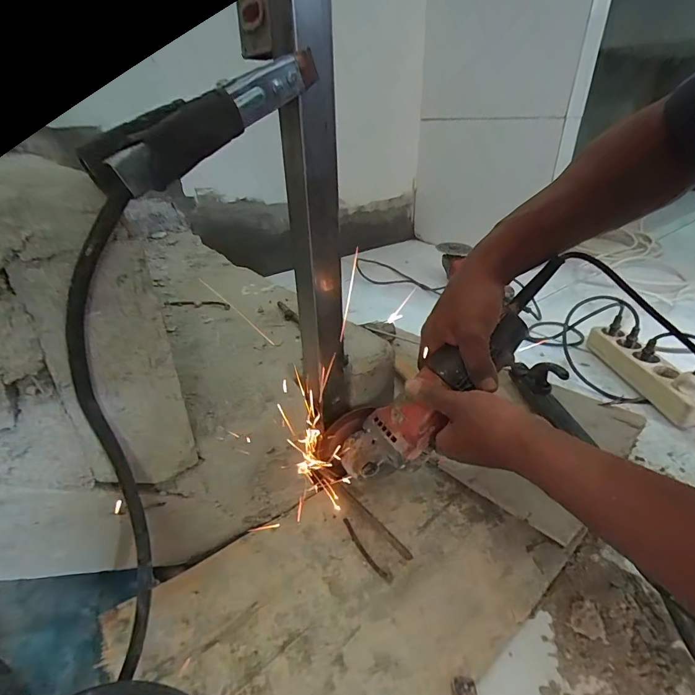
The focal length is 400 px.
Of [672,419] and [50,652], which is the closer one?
[50,652]

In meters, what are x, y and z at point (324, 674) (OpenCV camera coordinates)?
(-0.018, 0.260, 0.315)

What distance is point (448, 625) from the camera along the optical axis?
348 mm

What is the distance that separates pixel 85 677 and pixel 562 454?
1.380 ft

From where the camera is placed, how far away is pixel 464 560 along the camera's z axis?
0.399m

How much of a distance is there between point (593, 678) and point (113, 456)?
0.415 m

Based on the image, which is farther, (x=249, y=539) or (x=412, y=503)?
(x=412, y=503)

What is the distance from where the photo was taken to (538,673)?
1.068ft

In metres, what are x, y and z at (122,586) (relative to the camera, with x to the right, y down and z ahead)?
(-0.205, 0.219, 0.361)

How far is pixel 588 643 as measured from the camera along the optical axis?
34.1 cm

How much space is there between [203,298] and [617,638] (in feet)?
2.010

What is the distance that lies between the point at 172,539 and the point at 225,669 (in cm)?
11.6

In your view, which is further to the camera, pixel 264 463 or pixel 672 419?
pixel 672 419

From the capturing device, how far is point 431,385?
39.2 centimetres

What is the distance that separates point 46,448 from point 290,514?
256 mm

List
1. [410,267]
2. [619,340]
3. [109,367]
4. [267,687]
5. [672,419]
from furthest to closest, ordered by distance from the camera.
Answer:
[410,267]
[619,340]
[672,419]
[267,687]
[109,367]

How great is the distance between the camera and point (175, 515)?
1.176ft

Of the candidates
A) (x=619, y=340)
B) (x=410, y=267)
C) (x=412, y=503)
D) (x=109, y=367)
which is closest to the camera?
(x=109, y=367)

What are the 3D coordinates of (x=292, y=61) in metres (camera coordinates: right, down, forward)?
(-0.037, -0.191, 0.263)

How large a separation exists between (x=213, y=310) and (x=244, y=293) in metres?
0.067

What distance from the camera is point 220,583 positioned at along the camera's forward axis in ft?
1.227

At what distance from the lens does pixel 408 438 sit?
1.325 ft

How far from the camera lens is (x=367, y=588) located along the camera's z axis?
37.5 cm
